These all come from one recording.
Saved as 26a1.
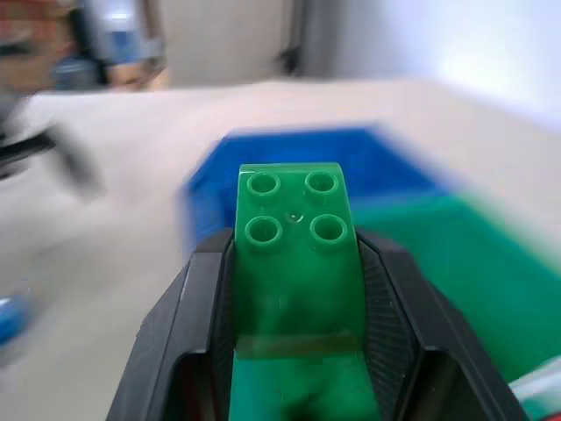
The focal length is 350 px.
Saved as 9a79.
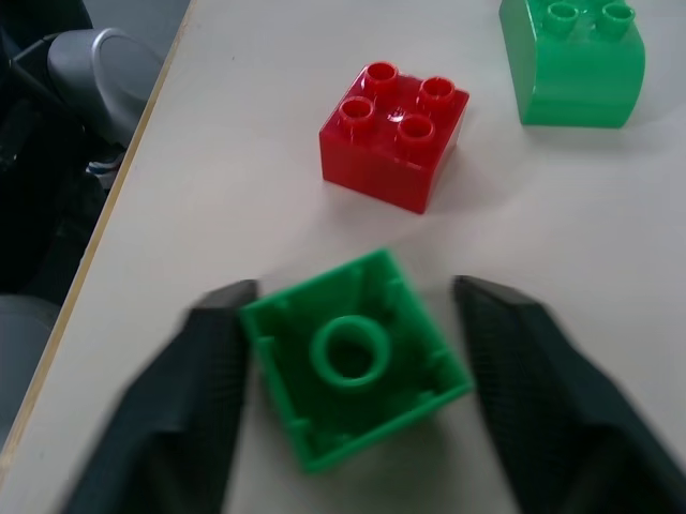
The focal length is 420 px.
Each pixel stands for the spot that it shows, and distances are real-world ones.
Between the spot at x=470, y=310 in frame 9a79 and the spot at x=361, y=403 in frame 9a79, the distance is 3.3 centimeters.
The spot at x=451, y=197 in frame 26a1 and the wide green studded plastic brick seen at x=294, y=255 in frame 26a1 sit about 17.5 centimeters from each other.
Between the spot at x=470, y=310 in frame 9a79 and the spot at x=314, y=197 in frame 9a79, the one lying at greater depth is the spot at x=314, y=197 in frame 9a79.
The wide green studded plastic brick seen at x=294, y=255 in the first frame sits 8.4 centimeters from the camera.
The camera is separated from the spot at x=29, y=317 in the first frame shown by 21.7 centimeters.
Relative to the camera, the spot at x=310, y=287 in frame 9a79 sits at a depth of 8.2 centimeters.
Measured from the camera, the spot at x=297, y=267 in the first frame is 8.2 centimeters away.
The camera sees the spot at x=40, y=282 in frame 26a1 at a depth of 24.1 centimeters.
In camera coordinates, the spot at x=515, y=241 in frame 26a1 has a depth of 18.7 centimeters.
